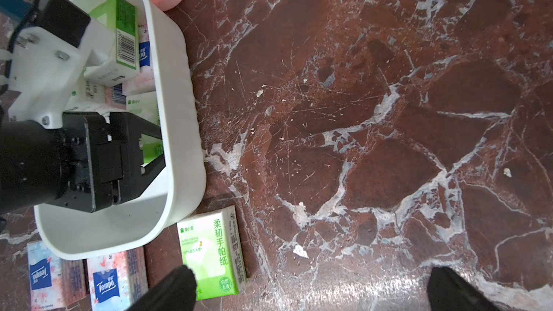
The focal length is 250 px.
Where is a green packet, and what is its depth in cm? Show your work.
Pixel: (208, 232)
Edge pixels: (182, 258), (240, 249)
Apparent size = sqrt((240 - 182)^2 + (258 - 249)^2) = 59 px
Real size: about 5.6 cm
Depth = focal length * real size / apparent size = 250 * 5.6 / 59 = 23.7 cm
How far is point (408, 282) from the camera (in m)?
0.223
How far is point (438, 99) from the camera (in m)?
0.230
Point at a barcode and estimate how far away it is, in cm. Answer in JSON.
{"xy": [125, 41], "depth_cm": 25.2}
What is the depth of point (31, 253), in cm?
29.0
